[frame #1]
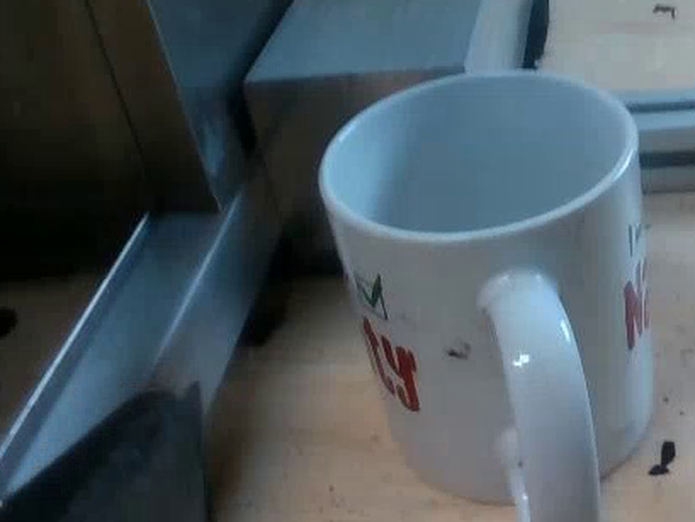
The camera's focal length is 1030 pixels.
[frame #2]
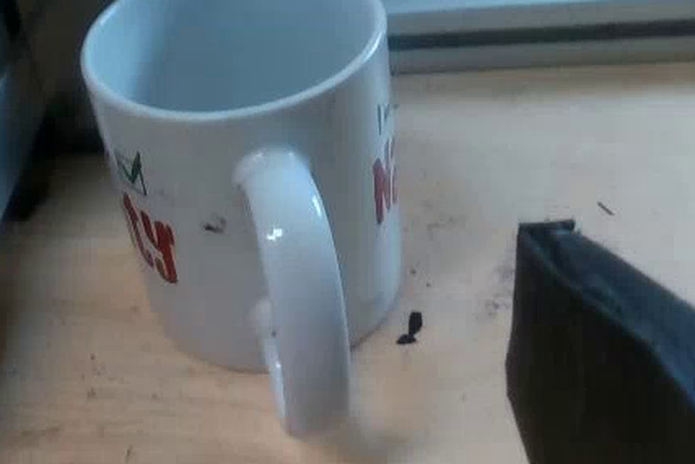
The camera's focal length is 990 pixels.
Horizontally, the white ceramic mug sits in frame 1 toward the right.
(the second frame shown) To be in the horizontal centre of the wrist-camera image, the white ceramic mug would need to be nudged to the right.
